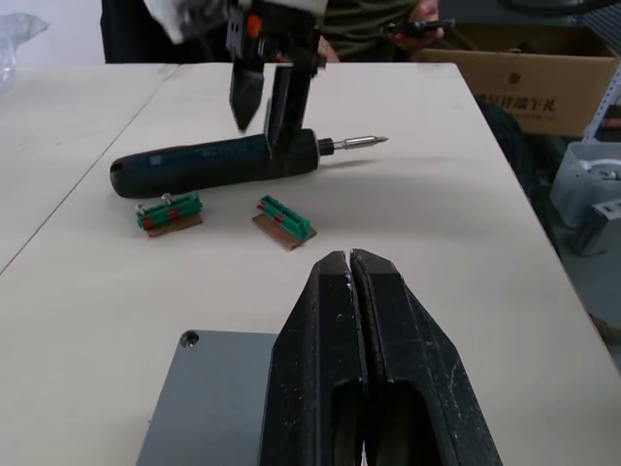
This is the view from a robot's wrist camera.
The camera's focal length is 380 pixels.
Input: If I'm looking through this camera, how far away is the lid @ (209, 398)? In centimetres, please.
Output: 14.4cm.
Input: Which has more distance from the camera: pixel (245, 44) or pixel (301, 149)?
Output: Pixel (301, 149).
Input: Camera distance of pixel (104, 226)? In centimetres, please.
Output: 29.4cm.
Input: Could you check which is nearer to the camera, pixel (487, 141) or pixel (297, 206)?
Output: Pixel (297, 206).
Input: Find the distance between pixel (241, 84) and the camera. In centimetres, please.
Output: 27.0cm.
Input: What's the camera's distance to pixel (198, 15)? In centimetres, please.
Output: 23.8cm.
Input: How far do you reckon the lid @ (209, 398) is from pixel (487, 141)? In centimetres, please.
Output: 35.9cm.
